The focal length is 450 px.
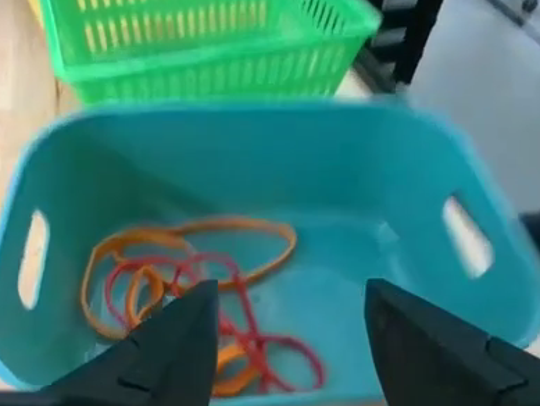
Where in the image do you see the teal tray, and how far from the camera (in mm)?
(364, 171), 185 mm

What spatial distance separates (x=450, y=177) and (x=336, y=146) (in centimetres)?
4.3

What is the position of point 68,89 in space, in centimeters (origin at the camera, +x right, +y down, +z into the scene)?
(-11.7, -6.6, 25.8)

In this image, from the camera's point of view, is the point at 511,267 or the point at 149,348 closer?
the point at 149,348

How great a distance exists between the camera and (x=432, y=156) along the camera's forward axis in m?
0.17

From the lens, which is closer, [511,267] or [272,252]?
[511,267]

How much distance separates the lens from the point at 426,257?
0.17 metres

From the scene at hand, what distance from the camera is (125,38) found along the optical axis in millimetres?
275

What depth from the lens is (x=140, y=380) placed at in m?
0.06

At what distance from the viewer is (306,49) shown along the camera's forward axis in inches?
8.38

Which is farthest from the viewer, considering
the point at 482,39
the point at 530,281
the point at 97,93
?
the point at 482,39

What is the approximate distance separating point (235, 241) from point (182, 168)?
0.127 feet

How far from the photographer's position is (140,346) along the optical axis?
0.07m

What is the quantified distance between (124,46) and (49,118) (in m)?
0.07

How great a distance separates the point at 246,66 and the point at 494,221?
0.12m

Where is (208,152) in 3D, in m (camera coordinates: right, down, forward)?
(-0.024, -0.020, 0.174)

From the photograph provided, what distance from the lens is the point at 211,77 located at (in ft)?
0.66

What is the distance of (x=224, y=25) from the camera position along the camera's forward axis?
0.30 meters
